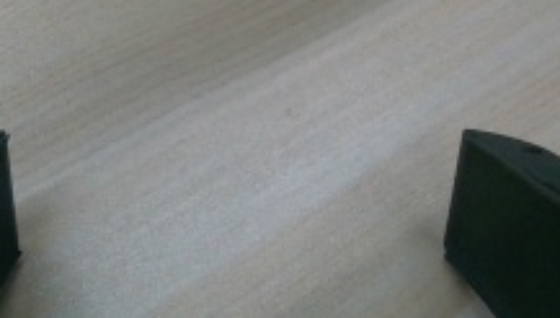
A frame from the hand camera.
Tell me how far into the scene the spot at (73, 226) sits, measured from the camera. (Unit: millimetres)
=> 104 millimetres.
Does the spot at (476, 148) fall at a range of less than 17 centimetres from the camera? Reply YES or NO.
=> YES.
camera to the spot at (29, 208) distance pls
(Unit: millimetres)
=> 103 millimetres.
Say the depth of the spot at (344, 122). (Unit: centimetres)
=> 12.3 centimetres.
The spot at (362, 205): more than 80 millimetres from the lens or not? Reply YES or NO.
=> YES.
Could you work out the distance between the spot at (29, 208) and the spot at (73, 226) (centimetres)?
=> 1.0 centimetres.
